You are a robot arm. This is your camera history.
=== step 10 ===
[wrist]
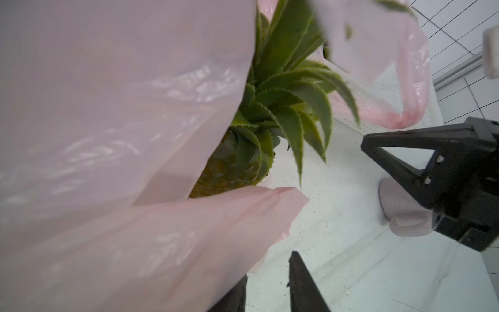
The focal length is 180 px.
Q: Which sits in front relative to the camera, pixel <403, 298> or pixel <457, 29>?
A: pixel <403, 298>
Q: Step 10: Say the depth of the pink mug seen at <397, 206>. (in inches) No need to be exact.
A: around 12 in
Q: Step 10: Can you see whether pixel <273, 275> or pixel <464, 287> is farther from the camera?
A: pixel <464, 287>
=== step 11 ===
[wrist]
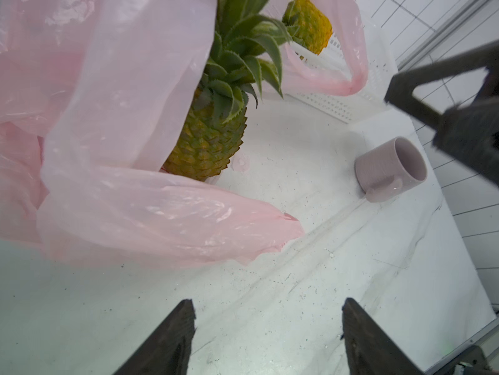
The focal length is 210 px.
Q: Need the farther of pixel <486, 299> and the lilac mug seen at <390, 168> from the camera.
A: pixel <486, 299>
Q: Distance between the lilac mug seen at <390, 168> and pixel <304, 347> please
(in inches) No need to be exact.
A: around 12 in
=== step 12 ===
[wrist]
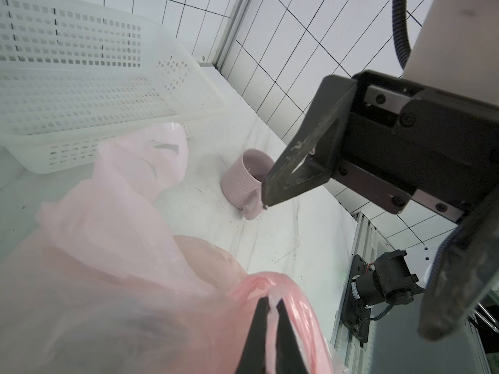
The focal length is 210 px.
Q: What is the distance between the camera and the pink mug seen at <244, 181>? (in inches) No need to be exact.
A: around 16 in
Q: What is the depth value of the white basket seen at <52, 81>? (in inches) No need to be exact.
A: around 15 in
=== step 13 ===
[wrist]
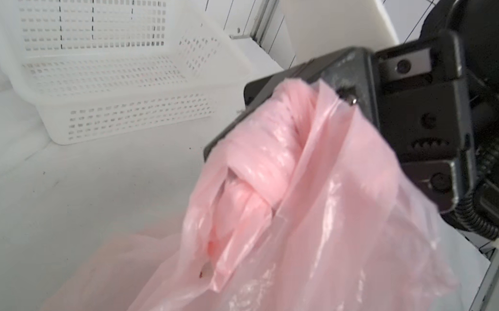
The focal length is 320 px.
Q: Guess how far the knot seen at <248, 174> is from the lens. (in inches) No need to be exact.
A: around 4 in
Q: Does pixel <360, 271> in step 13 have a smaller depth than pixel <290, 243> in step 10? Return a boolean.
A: true
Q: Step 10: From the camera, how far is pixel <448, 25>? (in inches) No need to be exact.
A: around 17 in
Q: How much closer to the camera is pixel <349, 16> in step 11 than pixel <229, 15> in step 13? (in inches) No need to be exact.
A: 25 in
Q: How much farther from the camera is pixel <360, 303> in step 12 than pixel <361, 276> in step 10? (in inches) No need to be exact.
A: 7 in
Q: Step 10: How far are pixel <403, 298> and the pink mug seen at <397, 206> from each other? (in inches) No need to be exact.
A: around 6 in
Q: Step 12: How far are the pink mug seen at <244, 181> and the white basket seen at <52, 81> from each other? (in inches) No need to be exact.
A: around 14 in
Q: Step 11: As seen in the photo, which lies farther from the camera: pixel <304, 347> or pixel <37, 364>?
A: pixel <304, 347>
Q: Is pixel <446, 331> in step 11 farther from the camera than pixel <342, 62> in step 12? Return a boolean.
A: false
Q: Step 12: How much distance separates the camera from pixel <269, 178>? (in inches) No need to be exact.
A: around 4 in
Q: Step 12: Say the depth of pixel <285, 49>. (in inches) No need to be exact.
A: around 26 in
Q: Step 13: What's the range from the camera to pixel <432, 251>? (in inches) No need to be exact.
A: around 4 in
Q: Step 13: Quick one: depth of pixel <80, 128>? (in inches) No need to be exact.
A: around 16 in
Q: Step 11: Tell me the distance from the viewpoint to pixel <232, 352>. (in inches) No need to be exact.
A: around 9 in
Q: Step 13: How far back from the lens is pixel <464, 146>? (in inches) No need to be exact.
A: around 5 in
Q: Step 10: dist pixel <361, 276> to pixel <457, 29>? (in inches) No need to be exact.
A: around 25 in
